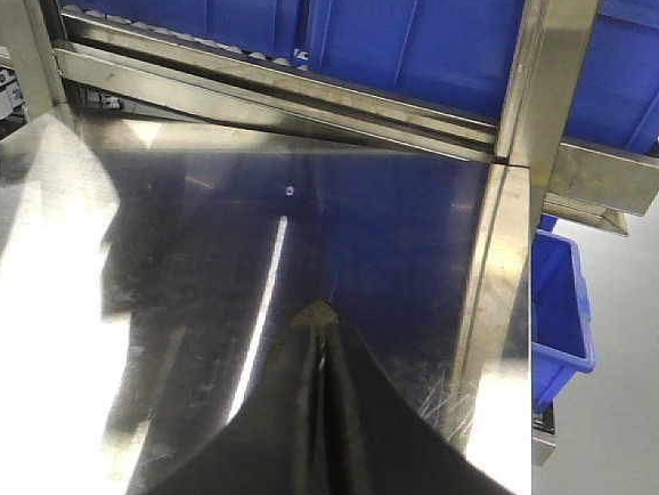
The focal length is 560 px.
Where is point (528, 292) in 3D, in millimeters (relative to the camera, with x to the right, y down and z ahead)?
(165, 37, 474)

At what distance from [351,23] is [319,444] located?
644 millimetres

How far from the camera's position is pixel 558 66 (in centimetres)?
56.0

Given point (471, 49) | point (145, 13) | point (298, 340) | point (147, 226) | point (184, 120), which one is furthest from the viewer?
point (145, 13)

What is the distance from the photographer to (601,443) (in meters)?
1.266

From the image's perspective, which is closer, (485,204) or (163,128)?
(485,204)

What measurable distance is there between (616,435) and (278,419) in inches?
55.58

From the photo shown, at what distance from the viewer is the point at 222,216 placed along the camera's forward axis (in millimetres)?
549

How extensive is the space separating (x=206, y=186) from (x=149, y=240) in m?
0.100

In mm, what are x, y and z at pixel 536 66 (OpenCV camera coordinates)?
(207, -182, 567)

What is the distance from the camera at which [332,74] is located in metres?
0.737

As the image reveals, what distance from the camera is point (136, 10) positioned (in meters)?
0.807

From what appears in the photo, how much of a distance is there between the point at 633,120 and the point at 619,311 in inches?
41.11

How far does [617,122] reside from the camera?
67.7 cm

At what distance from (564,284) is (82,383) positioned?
1028 millimetres

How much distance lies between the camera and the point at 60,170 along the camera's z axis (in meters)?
0.592

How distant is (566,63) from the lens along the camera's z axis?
21.89 inches

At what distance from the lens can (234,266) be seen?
49.1cm

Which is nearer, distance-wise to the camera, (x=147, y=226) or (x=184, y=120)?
(x=147, y=226)

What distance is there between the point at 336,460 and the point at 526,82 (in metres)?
0.562

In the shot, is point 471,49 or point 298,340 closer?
point 298,340

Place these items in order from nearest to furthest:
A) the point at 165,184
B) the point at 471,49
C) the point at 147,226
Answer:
1. the point at 147,226
2. the point at 165,184
3. the point at 471,49

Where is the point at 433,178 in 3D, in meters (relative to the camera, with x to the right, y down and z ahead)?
(0.113, -0.075, 0.613)
